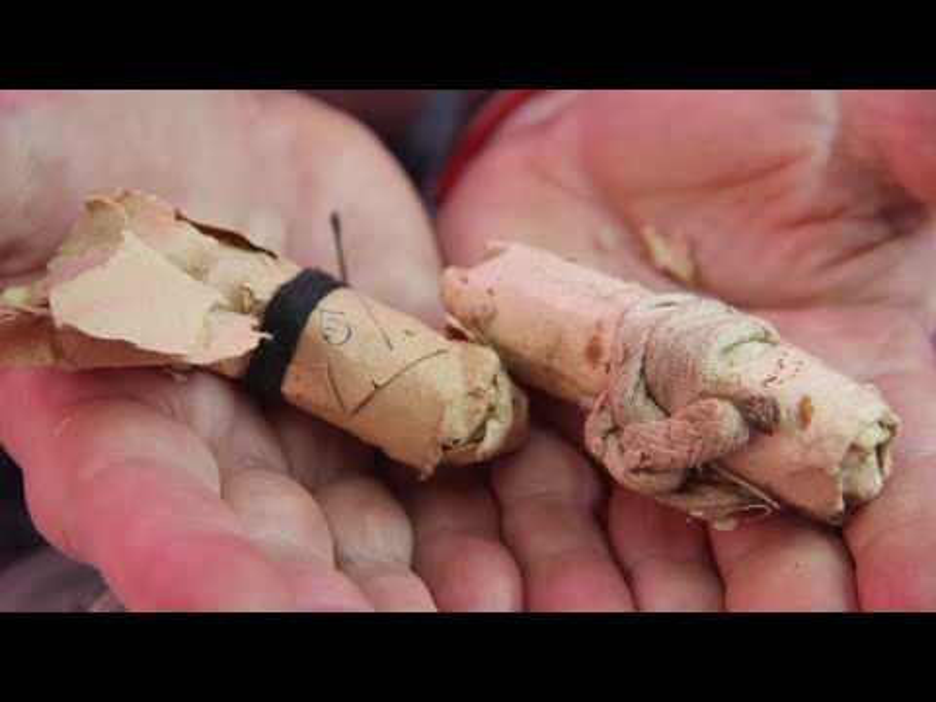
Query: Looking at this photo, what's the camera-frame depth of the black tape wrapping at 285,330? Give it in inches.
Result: 11.1 inches.
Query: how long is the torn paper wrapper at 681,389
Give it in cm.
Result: 7.8 centimetres.
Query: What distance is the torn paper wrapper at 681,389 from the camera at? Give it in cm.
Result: 26.6 centimetres.
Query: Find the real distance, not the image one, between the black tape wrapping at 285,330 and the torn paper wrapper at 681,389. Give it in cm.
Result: 6.8 centimetres.
